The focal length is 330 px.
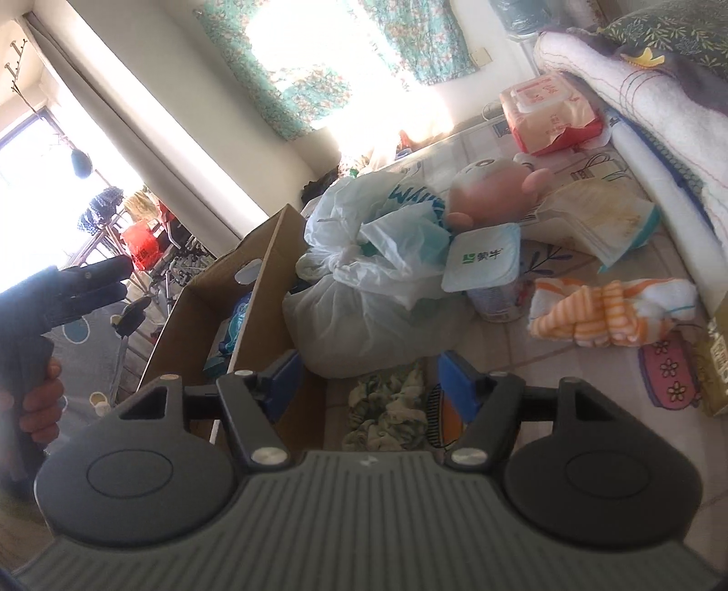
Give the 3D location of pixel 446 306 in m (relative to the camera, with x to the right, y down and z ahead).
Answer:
(0.068, 0.026, 0.294)

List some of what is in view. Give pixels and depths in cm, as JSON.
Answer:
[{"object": "striped towel", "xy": [610, 318], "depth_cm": 18.4}, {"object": "tied bag", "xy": [355, 318], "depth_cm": 29.8}, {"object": "bedding roll", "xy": [637, 114], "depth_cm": 23.7}, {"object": "mat", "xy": [592, 364], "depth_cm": 20.4}]

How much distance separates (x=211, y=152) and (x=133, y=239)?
968 mm

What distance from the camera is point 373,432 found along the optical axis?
0.246 metres

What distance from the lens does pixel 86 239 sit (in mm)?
1969

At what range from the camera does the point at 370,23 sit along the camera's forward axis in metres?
1.411

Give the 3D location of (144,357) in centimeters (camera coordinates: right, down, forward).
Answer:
(-171.8, 62.2, 215.2)

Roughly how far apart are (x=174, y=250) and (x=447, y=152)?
6.097 ft

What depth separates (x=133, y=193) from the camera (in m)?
2.375

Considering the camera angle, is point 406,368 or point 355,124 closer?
point 406,368

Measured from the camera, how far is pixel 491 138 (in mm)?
492

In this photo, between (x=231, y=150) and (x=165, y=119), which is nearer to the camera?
(x=165, y=119)

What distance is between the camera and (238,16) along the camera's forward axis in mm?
1407

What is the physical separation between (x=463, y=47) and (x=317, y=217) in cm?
164.8

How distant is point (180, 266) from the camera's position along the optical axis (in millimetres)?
1854

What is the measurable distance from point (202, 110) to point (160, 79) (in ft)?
1.007

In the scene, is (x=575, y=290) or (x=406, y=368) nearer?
(x=575, y=290)

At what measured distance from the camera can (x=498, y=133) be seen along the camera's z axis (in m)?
0.487
